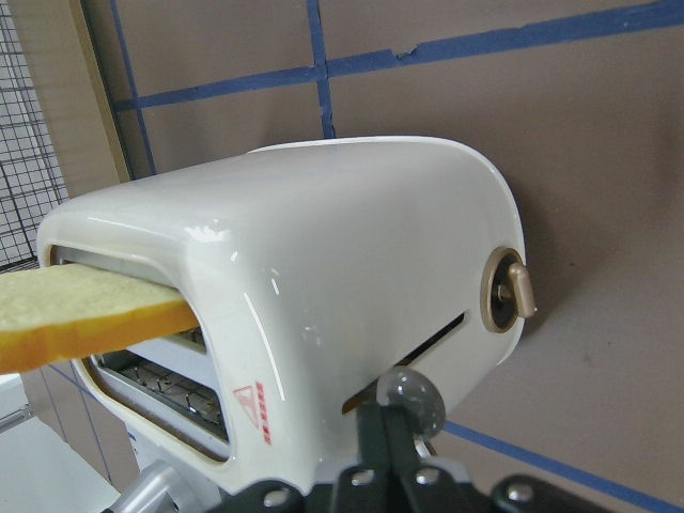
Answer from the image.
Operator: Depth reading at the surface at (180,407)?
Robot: 233 mm
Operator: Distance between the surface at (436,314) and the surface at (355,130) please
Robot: 156 mm
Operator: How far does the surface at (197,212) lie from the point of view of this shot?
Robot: 175 mm
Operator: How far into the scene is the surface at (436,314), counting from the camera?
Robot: 190 mm
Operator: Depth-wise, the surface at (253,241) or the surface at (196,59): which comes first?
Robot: the surface at (253,241)
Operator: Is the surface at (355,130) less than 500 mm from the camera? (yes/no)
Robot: yes
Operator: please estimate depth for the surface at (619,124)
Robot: 211 mm
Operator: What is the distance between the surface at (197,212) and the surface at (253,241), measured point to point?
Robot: 31 mm
